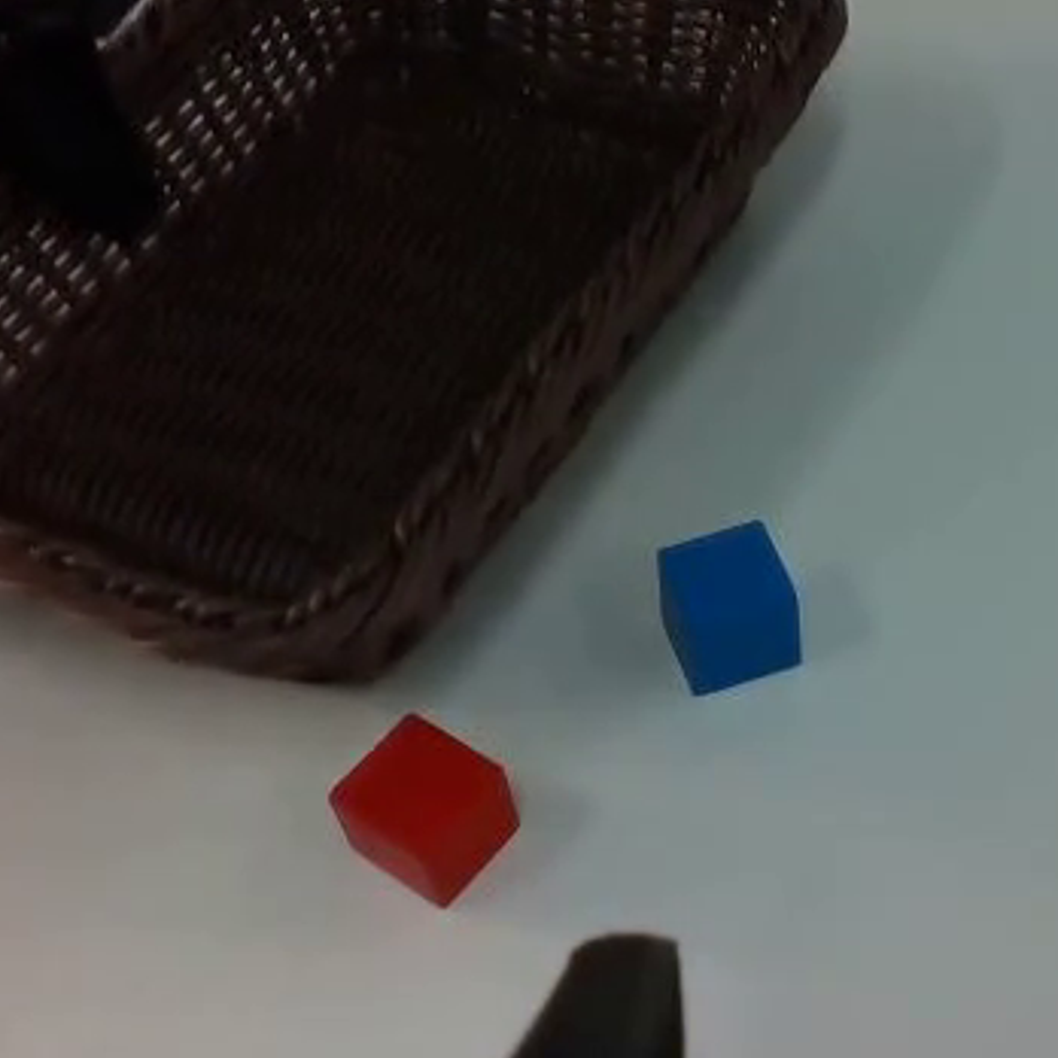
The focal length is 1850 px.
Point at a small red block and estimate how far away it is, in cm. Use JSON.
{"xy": [430, 810], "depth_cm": 43.0}
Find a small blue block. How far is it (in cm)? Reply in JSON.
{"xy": [725, 582], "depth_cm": 46.6}
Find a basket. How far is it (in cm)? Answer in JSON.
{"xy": [463, 114], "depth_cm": 62.7}
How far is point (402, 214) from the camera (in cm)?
59.5
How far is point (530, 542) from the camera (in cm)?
51.6
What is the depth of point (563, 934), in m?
0.436
